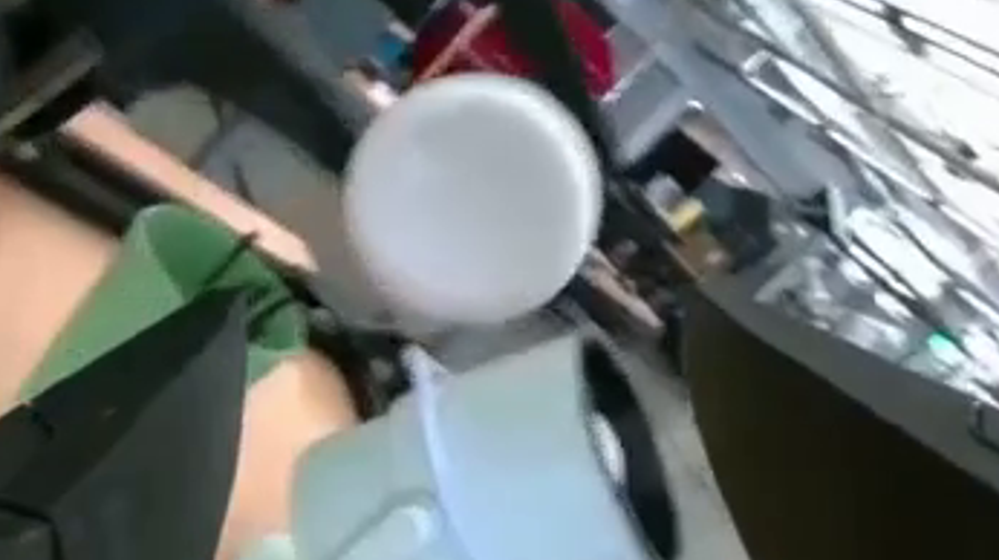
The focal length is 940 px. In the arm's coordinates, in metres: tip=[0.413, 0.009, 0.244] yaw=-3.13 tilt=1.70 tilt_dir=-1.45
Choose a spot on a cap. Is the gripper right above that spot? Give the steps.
Cap: at (466, 203)
Going straight down, the gripper lands: below the image
Error right in the image ≈ -0.007 m
Error up in the image ≈ 0.010 m
Image right, in the arm's axes = (cos(yaw), sin(yaw)) = (cos(-3.13), sin(-3.13)) = (-1.000, -0.012)
Image up, in the arm's axes = (-sin(yaw), cos(yaw)) = (0.012, -1.000)
Move = error right × image right + error up × image up = -0.007 × (-1.000, -0.012) + 0.010 × (0.012, -1.000) = (0.007, -0.010) m
Goal = tip + move = (0.413, 0.009) + (0.007, -0.010) = (0.420, -0.001) m
Distance to move = √(0.007² + (-0.010)²) = 0.012 m
Lined up (within 0.02 m)? 0.012 < 0.02, so yes
